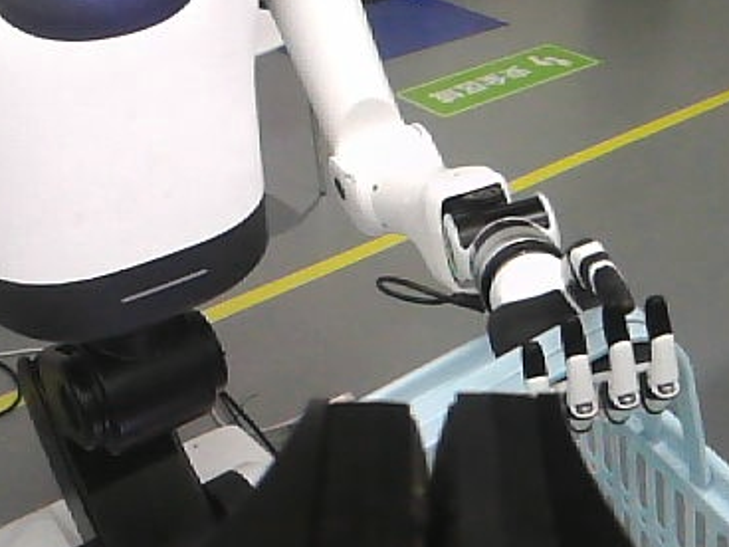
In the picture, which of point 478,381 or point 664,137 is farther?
point 664,137

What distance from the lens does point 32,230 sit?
0.752 metres

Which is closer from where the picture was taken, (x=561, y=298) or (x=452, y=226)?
(x=561, y=298)

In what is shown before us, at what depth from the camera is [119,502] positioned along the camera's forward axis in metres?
1.122

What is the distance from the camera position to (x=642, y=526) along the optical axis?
621mm

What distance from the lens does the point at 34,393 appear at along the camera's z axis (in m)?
1.133

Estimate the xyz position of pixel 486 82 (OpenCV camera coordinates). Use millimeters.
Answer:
(430, -678, 3402)

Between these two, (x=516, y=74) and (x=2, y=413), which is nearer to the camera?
(x=2, y=413)

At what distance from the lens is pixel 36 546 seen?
126.5 centimetres

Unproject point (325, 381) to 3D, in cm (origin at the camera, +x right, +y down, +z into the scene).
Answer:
(-7.7, 21.7, 199.4)

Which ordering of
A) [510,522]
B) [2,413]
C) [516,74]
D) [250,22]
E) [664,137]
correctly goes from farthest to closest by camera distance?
[516,74], [664,137], [2,413], [250,22], [510,522]

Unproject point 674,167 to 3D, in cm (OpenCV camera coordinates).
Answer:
(89.0, -30.3, 274.3)

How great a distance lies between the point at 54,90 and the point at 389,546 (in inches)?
26.43

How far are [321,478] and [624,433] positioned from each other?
1.756ft

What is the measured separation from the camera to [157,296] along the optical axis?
0.819m

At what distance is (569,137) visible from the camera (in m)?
2.964

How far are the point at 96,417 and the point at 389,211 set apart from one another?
1.080ft

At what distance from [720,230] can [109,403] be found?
1.903m

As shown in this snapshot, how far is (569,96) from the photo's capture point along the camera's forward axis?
10.648 ft

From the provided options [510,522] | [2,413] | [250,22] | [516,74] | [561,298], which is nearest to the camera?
[510,522]

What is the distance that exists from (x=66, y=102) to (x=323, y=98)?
250 mm

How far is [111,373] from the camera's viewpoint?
0.924 meters
